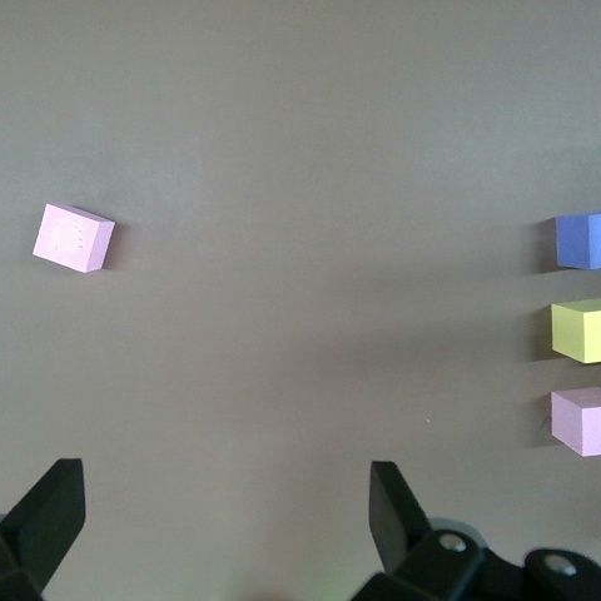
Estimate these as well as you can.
[request] What's the lateral misalignment of the pink block near (73, 238) relative to the jaws? I need it in centimeters.
[reply] left: 19.5
[request] I want to know how far the pink block near (73, 238) is from the camera. I need it in centimeters. Leave out the unit.
[reply] 53.9
[request] Q: Based on the wrist camera image, which vertical direction must the end effector shift to point directly at the pink block near (73, 238)?
[reply] up
